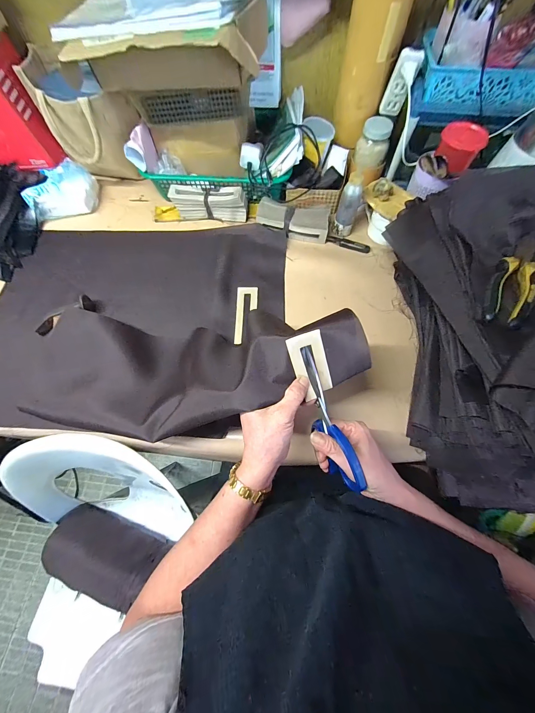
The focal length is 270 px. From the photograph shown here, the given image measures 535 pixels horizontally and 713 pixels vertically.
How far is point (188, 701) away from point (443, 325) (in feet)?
1.632

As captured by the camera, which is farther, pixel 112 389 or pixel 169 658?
pixel 112 389

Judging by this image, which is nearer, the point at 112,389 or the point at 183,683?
the point at 183,683

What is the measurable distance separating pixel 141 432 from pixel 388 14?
80.7 cm

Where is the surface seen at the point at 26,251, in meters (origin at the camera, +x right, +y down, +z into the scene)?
(-0.561, -0.244, 0.620)

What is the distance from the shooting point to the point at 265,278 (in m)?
0.574

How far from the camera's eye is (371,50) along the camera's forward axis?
1.659ft

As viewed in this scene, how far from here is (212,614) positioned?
223mm

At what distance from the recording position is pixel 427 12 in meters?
0.491

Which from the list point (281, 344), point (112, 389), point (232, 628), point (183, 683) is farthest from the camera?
point (112, 389)

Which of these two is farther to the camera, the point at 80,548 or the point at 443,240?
the point at 80,548

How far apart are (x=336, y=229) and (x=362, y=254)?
8.5 cm

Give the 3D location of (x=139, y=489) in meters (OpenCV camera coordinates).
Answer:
(-0.360, 0.375, 0.750)

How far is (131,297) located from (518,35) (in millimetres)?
782

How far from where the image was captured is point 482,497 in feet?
1.291

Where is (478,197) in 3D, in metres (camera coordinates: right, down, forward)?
(0.350, -0.263, 0.442)

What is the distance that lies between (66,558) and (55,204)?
0.841 m

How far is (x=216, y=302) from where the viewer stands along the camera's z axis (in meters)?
0.544

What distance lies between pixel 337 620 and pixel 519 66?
83.0 centimetres

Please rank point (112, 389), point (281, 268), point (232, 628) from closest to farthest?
point (232, 628)
point (112, 389)
point (281, 268)

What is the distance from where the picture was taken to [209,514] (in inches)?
11.76

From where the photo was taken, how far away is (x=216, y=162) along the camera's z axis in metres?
0.660

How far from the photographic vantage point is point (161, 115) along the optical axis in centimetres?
53.5
